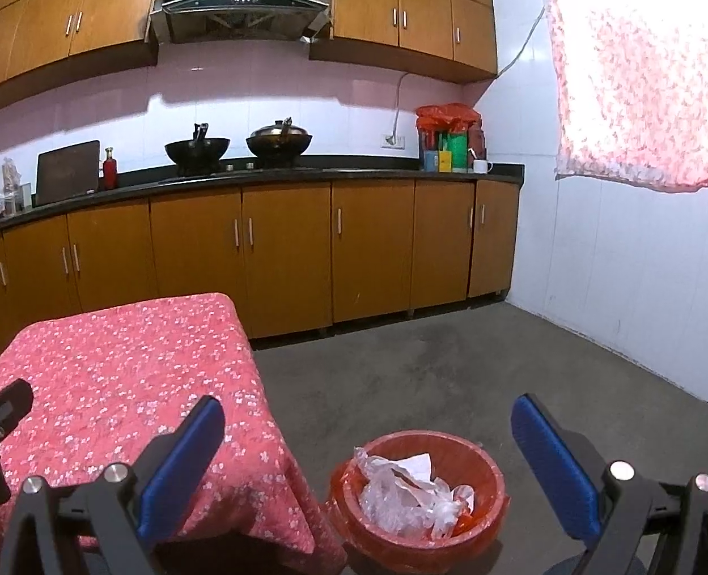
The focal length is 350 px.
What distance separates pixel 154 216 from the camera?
3.809ft

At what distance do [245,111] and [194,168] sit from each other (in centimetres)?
50.8

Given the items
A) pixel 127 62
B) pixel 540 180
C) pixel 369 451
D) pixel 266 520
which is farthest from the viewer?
pixel 540 180

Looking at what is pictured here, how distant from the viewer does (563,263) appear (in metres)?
1.611

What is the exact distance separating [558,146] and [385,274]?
46.20 inches

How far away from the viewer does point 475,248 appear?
1.809m

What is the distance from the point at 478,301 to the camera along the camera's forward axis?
2.061 metres

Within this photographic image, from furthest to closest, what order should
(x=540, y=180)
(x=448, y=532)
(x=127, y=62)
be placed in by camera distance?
1. (x=540, y=180)
2. (x=127, y=62)
3. (x=448, y=532)

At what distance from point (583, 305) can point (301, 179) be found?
1499 millimetres

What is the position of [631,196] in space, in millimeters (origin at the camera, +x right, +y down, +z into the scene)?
(1251, -436, 1173)

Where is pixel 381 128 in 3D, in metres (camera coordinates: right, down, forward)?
(0.159, -0.982, 1.983)

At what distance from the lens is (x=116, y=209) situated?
108.5cm

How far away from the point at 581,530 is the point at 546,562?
0.786 metres

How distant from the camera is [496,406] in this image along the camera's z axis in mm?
1091

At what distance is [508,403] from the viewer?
1.096 meters

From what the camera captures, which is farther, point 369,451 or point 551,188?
point 551,188

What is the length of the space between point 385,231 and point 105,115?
64.84 inches

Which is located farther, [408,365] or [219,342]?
[408,365]

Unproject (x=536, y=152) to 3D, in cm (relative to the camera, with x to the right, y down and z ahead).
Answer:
(101.5, -77.3, 166.2)

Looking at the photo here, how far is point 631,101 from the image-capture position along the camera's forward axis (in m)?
1.030

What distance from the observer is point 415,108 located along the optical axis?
2.032 metres

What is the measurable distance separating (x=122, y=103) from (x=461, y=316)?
222.5 centimetres

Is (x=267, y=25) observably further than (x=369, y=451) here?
Yes
